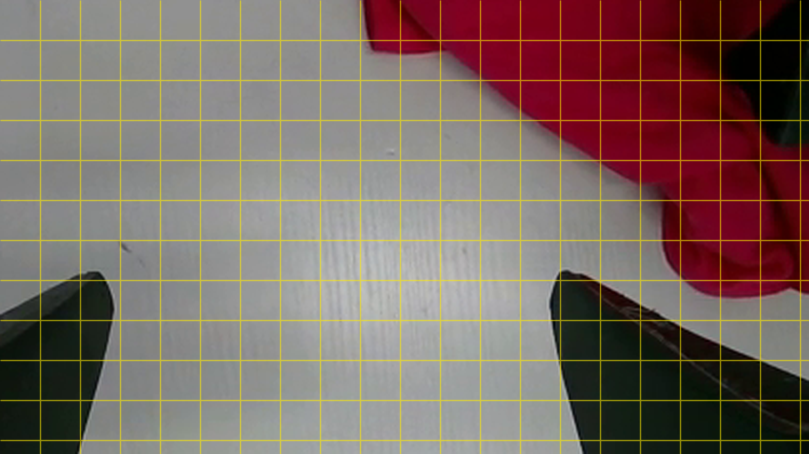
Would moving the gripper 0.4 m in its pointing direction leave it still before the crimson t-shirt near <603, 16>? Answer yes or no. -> no
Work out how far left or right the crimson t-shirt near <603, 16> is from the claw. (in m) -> right 0.126 m
